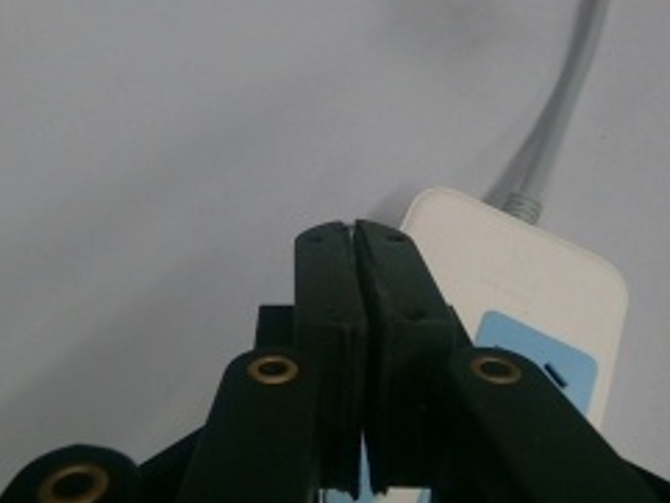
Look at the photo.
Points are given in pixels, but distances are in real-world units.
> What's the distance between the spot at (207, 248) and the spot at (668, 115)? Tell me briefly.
~7.8 inches
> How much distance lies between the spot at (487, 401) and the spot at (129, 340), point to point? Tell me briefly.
About 5.7 inches, straight-line.
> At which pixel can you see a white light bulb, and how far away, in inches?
I don't see a white light bulb.
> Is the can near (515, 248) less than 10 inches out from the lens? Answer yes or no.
I don't see the can anywhere in the frame.
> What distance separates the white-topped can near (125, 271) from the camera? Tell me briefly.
The camera can't see the white-topped can from here.
